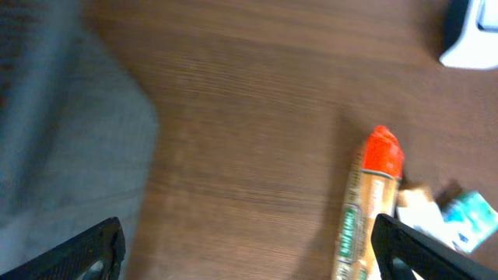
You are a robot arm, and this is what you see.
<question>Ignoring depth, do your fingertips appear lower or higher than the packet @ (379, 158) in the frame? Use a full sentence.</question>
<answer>In the frame, the fingertips appear lower than the packet @ (379, 158).</answer>
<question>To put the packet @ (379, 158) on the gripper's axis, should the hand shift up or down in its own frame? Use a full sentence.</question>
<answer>To aim directly at the packet @ (379, 158), the end effector must shift, in its own frame, down.</answer>
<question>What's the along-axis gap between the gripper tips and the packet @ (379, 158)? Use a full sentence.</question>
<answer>The packet @ (379, 158) lies ahead of the gripper tips, along the gripper axis, by 23.0 cm.</answer>
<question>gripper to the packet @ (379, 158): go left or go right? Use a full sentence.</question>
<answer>Relative to the end effector, the packet @ (379, 158) falls on the right.</answer>
